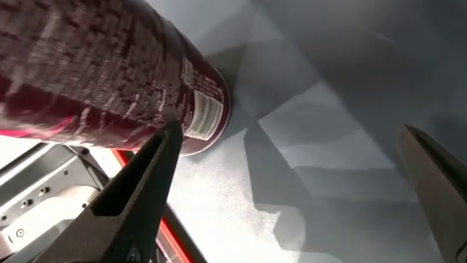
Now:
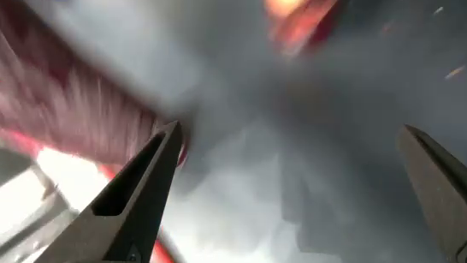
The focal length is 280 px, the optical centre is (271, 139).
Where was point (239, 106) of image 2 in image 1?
[289, 32]
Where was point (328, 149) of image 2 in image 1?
[416, 104]
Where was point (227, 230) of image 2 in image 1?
[267, 202]
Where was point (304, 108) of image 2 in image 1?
[385, 40]
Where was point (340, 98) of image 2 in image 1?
[444, 28]
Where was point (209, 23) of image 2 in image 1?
out of view
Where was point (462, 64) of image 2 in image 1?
out of view
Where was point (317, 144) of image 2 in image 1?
[402, 95]
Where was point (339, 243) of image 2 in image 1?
[420, 236]
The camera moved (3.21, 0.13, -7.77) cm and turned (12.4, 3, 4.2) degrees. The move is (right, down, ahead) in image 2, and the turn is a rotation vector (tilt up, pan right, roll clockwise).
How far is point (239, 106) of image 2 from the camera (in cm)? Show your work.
In image 1: (289, 32)
Lens distortion: small
Corrected for the turn = (289, 32) rotated by (-12.4, -3, -4.2) degrees = (268, 97)
Parallax in x = 268 − 239 = 29 px
Pixels from centre = 268 − 271 = -3 px
Depth = (focal length × move right − pixels from centre × move ahead) / parallax = (280 × 3.21 − (-3) × (-7.77)) / 29 = (898.8 − 23.31) / 29 = 875.49 / 29 = 30.2 cm
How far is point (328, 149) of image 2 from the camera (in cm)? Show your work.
In image 1: (416, 104)
Lens distortion: small
Corrected for the turn = (416, 104) rotated by (-12.4, -3, -4.2) degrees = (396, 155)
Parallax in x = 396 − 328 = 68 px
Pixels from centre = 396 − 271 = 125 px
Depth = (focal length × move right − pixels from centre × move ahead) / parallax = (280 × 3.21 − 125 × (-7.77)) / 68 = (898.8 − (-971.25)) / 68 = 1870.05 / 68 = 27.5 cm
